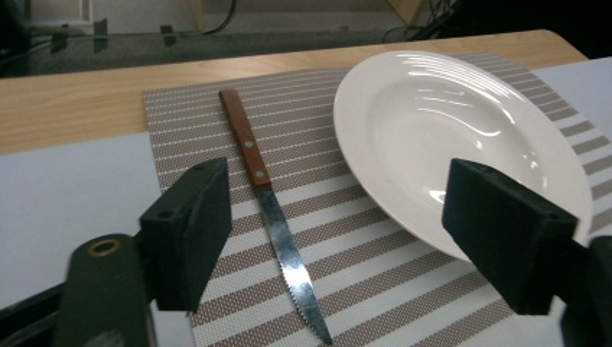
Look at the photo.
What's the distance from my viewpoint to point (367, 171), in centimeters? 22 centimeters
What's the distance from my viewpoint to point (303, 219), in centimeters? 22 centimeters
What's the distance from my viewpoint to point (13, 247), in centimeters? 18 centimeters
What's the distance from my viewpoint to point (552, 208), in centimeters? 7 centimeters
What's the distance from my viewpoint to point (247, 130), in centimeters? 25 centimeters
